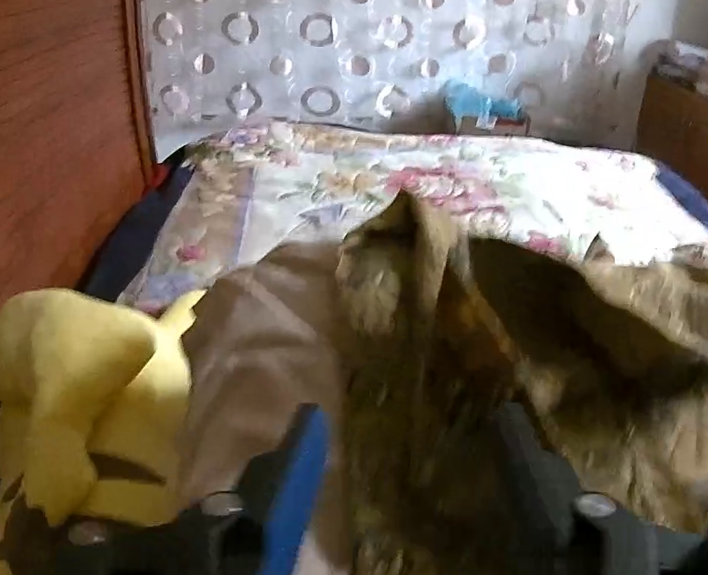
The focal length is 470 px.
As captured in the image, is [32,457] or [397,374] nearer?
[397,374]

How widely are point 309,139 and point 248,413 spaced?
1131 mm

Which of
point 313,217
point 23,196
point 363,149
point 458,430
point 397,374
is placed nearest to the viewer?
point 458,430

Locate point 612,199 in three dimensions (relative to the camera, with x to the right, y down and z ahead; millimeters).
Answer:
(658, -236, 1066)

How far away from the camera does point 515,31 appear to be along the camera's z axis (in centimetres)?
168.1

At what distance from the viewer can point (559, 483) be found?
0.245 feet

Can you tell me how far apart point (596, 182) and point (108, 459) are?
126.3 cm

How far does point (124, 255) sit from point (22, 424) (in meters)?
0.510

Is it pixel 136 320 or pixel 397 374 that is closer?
pixel 397 374

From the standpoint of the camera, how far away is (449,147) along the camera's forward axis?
127.2cm

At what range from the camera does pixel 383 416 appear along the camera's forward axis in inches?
6.82

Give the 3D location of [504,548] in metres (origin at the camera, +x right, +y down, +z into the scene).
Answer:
(0.046, 0.083, 0.128)

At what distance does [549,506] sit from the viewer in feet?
0.225

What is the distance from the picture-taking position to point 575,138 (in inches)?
75.91

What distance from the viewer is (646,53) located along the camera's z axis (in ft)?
5.495

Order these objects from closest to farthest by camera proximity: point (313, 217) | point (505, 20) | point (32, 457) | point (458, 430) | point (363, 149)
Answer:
1. point (458, 430)
2. point (32, 457)
3. point (313, 217)
4. point (363, 149)
5. point (505, 20)

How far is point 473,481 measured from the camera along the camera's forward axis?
0.460 feet

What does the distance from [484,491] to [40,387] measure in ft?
0.990

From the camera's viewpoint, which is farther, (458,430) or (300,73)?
(300,73)

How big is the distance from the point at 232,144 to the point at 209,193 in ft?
0.888

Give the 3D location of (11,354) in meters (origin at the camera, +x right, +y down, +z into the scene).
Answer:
(-0.287, 0.051, 0.312)

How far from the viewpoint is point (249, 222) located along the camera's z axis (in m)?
0.870

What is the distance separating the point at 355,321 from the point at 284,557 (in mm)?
141
